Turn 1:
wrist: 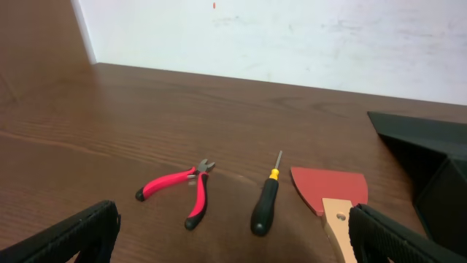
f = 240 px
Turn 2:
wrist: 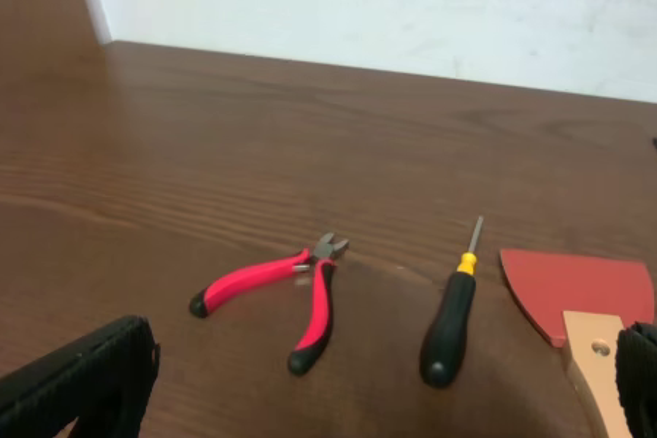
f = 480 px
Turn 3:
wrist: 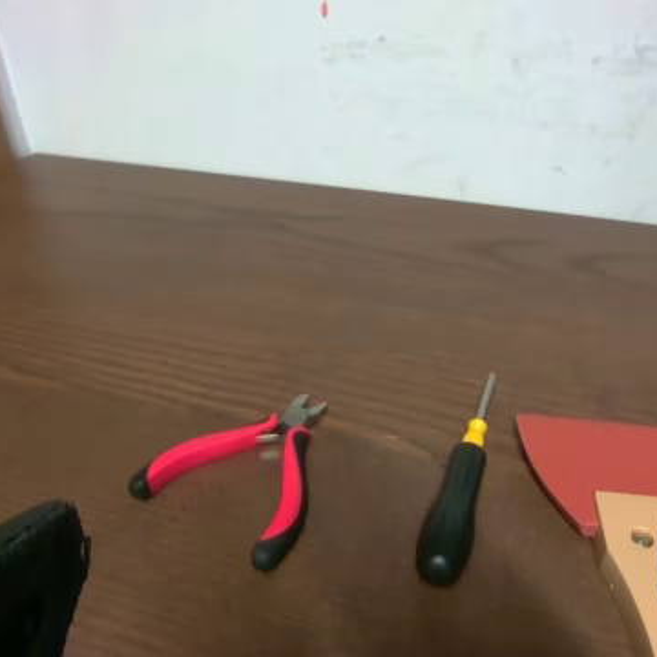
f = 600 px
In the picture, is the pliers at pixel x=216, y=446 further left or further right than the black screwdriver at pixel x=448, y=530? Left.
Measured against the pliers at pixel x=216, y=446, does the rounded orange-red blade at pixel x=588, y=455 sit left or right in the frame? Right.
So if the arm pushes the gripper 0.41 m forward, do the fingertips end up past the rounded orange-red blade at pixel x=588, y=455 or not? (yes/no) Yes.
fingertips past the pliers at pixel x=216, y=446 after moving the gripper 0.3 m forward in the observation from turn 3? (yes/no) Yes.
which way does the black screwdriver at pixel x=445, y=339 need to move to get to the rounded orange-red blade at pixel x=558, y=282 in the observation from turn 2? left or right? Right.
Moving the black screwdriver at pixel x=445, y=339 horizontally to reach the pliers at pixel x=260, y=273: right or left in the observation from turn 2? Left.
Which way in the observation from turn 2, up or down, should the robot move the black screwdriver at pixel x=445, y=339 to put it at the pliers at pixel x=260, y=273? Up.
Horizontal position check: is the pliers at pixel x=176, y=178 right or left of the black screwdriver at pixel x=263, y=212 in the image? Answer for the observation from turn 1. Left.
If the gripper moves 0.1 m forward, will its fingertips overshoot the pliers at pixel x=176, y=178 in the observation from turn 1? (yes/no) No.
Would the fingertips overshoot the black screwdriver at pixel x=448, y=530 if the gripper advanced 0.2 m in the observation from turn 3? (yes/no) Yes.
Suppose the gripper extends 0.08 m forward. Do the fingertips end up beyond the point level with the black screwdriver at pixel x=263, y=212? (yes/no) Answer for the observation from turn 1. No.
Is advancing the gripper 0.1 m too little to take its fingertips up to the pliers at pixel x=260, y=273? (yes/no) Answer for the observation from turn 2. Yes.
